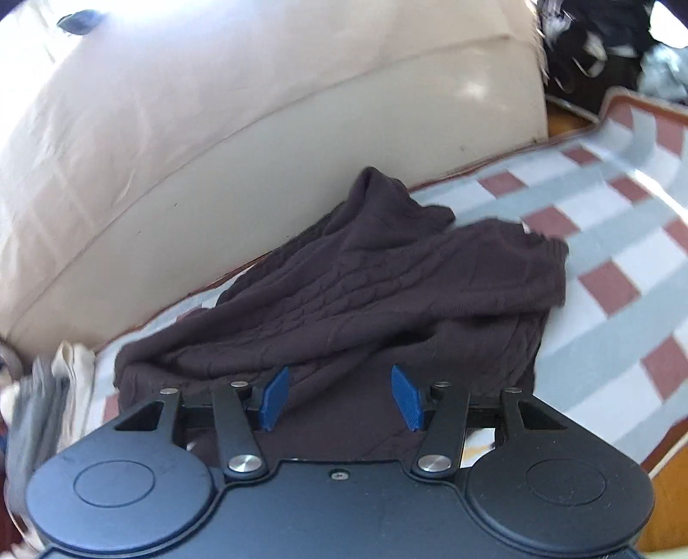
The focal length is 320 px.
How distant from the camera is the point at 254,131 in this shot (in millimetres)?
431

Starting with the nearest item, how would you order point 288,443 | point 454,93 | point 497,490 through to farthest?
point 497,490, point 288,443, point 454,93

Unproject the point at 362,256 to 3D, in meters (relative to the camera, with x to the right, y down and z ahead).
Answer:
(0.036, -0.051, 0.404)

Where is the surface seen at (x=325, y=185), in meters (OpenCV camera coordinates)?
(-0.015, -0.186, 0.510)

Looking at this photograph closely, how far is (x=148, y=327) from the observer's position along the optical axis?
1.892 feet

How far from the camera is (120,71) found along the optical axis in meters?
0.305

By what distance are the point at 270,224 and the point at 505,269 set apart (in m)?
0.395

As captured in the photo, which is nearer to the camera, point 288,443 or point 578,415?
point 578,415

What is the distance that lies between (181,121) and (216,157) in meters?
0.088

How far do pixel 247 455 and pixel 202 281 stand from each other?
58.8cm

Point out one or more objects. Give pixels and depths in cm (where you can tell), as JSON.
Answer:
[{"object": "blanket", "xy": [624, 241]}, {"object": "cream sofa", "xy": [215, 108], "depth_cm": 39.4}]

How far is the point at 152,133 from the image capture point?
394mm

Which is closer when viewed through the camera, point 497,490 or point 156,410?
point 497,490

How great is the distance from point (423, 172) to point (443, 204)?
9.2 centimetres

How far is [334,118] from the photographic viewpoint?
43.7 cm

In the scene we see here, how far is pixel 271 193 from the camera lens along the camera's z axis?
1.651ft

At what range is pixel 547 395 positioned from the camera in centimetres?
23.5

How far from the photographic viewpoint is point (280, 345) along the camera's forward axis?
1.144 feet
